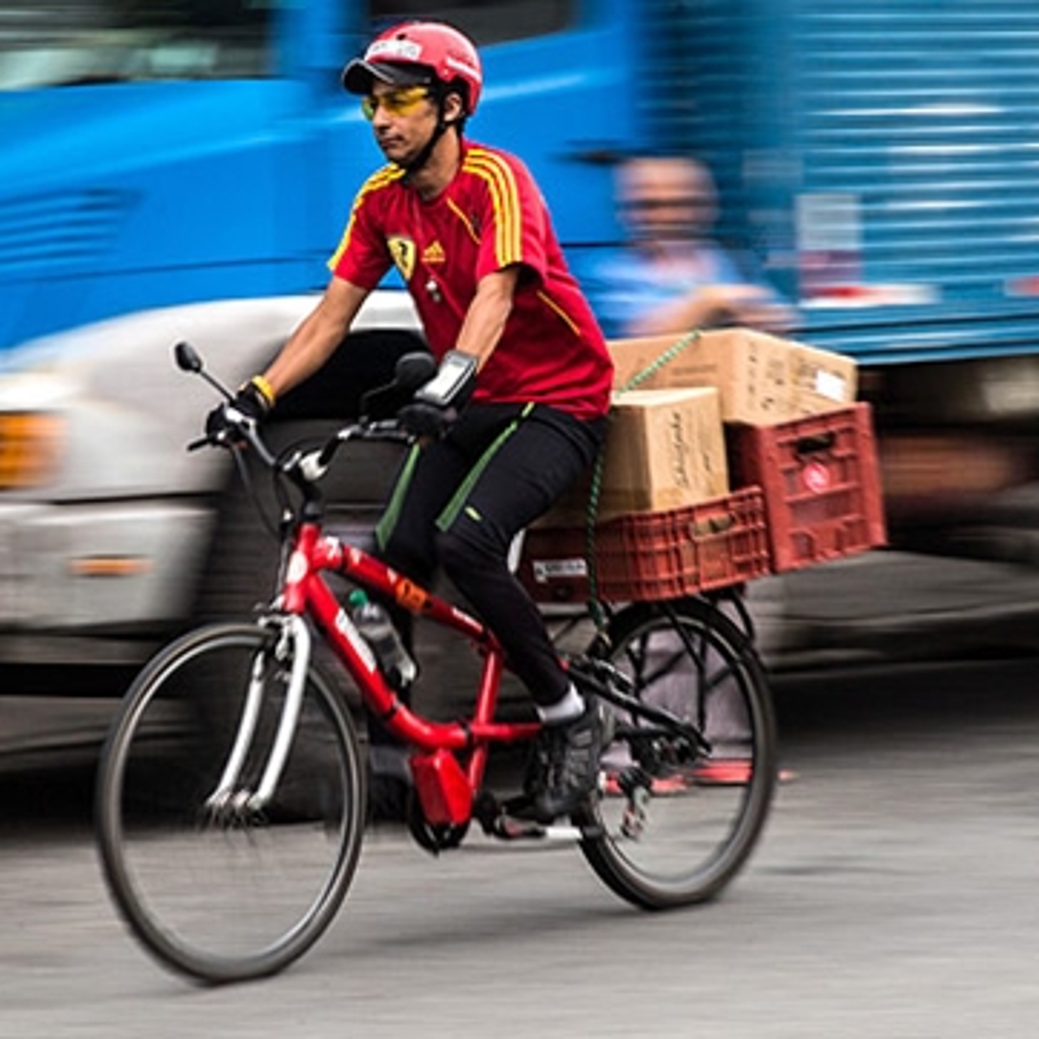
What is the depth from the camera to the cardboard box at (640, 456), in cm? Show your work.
Edges: (538, 521), (729, 491)
True size across the line of sight ≈ 39.4 cm
Size in the image = √((729 − 538)² + (521 − 491)²) = 193 px
Focal length ≈ 6560 px
Distance from the camera = focal length × true size ÷ size in the image = 6560 × 39.4 ÷ 193 = 1339.2 cm
